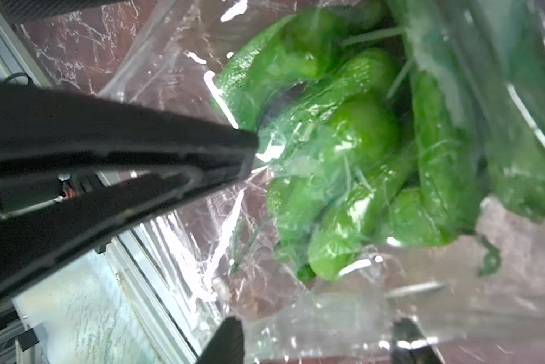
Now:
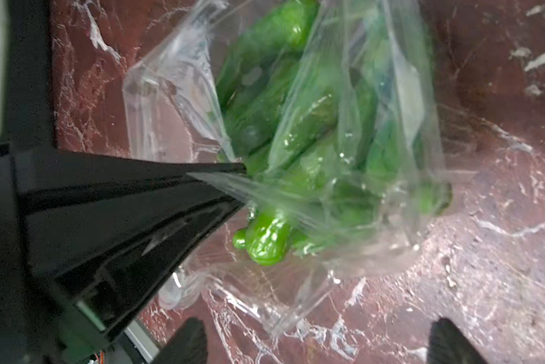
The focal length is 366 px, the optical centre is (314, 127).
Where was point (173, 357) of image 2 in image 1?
on the gripper
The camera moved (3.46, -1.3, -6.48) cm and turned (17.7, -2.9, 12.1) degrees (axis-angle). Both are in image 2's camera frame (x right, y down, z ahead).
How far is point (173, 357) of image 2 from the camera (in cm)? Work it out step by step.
Same point in image 1: it moves with the camera, so can't triangulate
Estimated depth ≈ 7.9 cm
